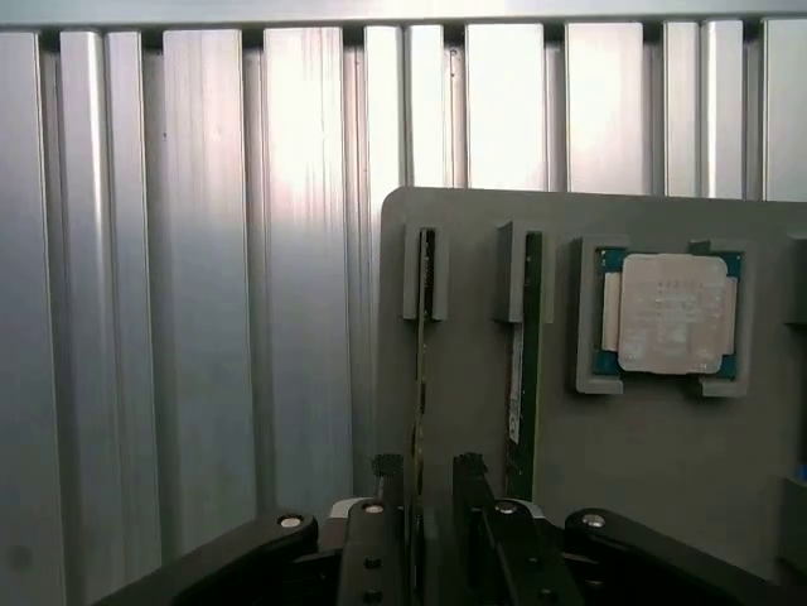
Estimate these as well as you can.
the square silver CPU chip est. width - 1.7 inches
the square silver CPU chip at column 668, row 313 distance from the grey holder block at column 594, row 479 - 2.7 inches
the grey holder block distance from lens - 7.6 inches
